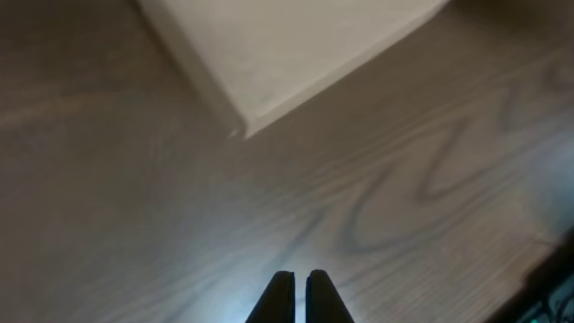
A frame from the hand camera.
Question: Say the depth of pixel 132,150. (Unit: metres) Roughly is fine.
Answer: 0.32 metres

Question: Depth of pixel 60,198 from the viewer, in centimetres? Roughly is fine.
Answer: 31 centimetres

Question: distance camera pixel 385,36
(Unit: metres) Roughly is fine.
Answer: 0.28 metres

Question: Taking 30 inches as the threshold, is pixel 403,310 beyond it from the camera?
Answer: no

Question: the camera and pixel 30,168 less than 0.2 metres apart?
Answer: no

